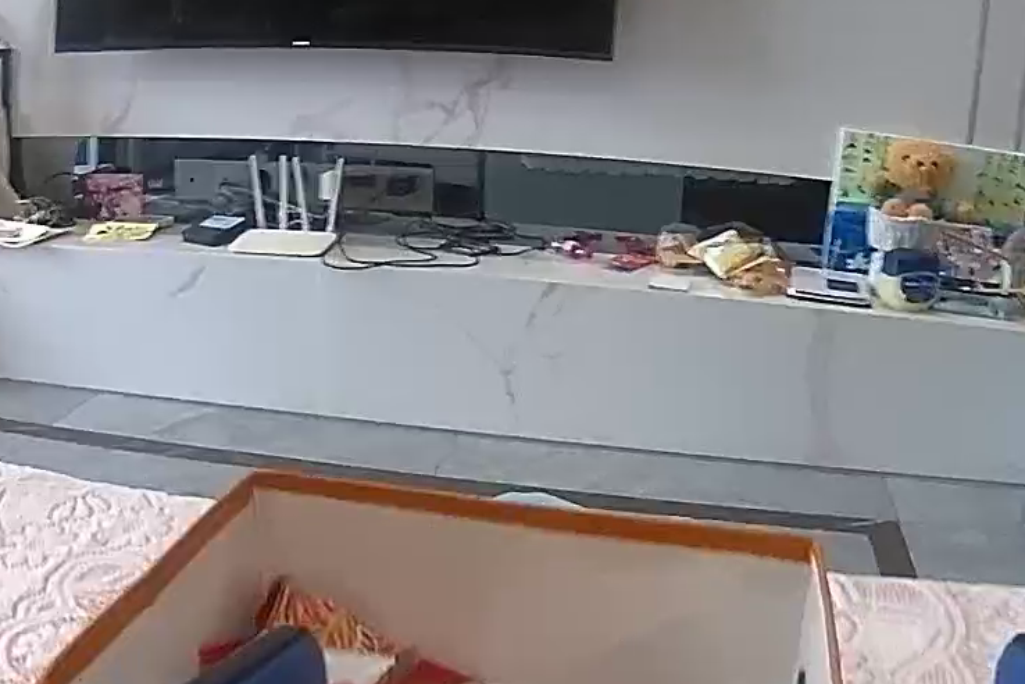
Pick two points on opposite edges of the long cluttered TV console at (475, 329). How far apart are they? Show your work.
True size ≈ 30.8 cm
Edges: (461, 431), (484, 266)
Apparent size = √((484 − 461)² + (431 − 266)²) = 167 px
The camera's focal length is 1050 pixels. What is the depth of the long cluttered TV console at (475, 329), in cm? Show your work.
Distance = focal length × true size / apparent size = 1050 × 30.8 / 167 = 193.7 cm
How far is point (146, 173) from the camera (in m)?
2.01
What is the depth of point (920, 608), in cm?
65.3
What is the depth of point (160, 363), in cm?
185.6
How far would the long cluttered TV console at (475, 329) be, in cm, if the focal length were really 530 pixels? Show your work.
Distance = focal length × true size / apparent size = 530 × 30.8 / 167 = 97.7 cm
